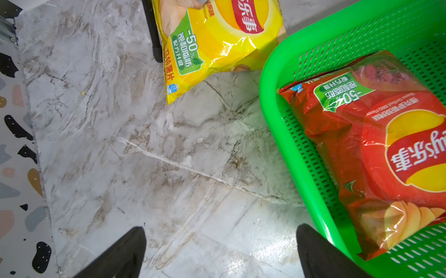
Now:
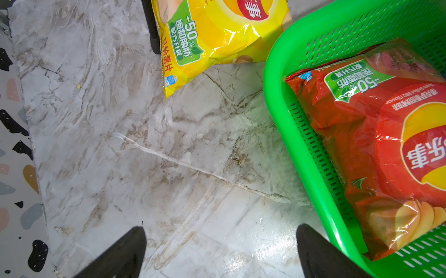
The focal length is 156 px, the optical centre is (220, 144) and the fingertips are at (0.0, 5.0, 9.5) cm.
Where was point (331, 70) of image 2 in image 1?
[319, 83]
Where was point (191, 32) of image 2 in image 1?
[192, 45]
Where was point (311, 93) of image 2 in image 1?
[302, 103]
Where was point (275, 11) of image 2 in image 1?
[270, 25]
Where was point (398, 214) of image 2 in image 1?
[386, 214]
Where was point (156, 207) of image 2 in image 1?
[158, 209]
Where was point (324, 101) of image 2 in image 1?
[314, 111]
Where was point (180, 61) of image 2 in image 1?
[182, 70]
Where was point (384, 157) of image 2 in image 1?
[370, 161]
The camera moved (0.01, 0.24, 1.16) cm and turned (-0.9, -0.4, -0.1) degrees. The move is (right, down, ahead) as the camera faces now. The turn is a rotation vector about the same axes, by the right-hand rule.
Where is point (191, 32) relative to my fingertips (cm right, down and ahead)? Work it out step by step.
In image 1: (192, 45)
Lens distortion: small, but non-square pixels can throw off triangulation
Estimated depth ≈ 18.1 cm
Right of the camera ≈ -3.3 cm
Down from the camera ≈ -12.2 cm
Offset = (right, down, depth) - fingertips = (-3.3, -12.2, 18.1) - (0.0, 5.0, 9.5) = (-3.3, -17.2, 8.6) cm
Between the fingers? no
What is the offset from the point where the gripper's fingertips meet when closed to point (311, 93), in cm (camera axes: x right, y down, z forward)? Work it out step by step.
In image 1: (302, 103)
Lens distortion: small
Corrected for the turn = (302, 103) rotated by (0.9, 0.4, 0.1) degrees = (304, 100)
Shift in x = 304 - 311 = -7 px, too small to triangulate
Estimated depth ≈ 17.8 cm
Right of the camera ≈ 10.4 cm
Down from the camera ≈ -5.5 cm
Offset = (right, down, depth) - fingertips = (10.4, -5.5, 17.8) - (0.0, 5.0, 9.5) = (10.4, -10.5, 8.3) cm
Between the fingers? no
